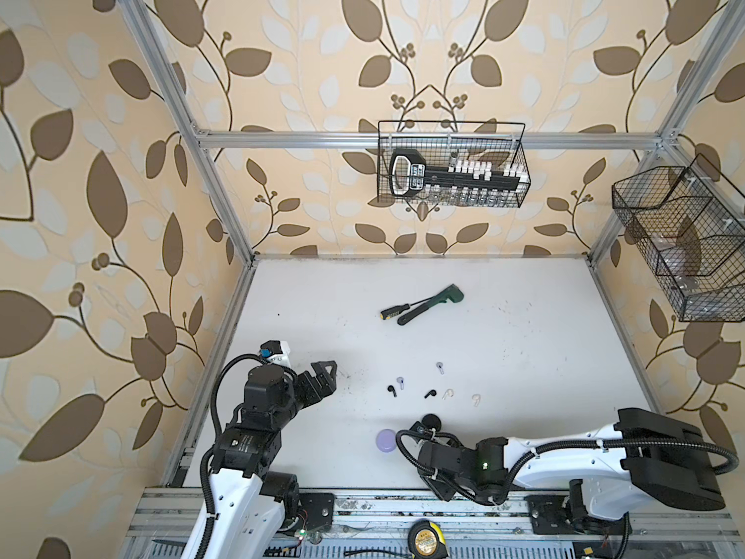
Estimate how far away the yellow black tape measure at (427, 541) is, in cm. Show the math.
Endpoints: (408, 546), (446, 536)
Real size ≈ 7.4 cm
Size in the image = sqrt((446 - 408)^2 + (546 - 536)^2) = 39 px
Focal length ≈ 360 px
Depth = focal length * real size / size in the image = 360 * 7.4 / 39 = 68.3 cm
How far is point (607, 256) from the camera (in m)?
1.21
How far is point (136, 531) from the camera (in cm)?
73.9
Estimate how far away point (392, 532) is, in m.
0.73
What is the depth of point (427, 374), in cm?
95.3
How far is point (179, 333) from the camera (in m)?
0.90
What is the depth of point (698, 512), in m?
0.45
